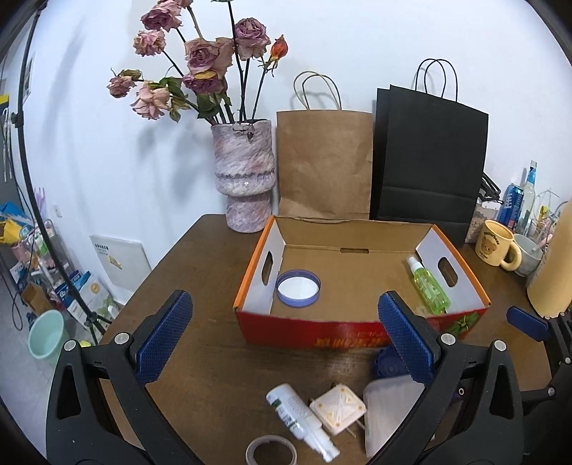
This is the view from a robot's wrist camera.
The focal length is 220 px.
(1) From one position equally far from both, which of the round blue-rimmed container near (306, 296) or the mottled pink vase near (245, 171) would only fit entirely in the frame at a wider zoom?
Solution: The mottled pink vase.
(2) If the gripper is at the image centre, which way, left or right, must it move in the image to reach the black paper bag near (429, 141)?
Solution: Right.
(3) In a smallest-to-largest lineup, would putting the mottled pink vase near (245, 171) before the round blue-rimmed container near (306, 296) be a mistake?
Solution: Yes.
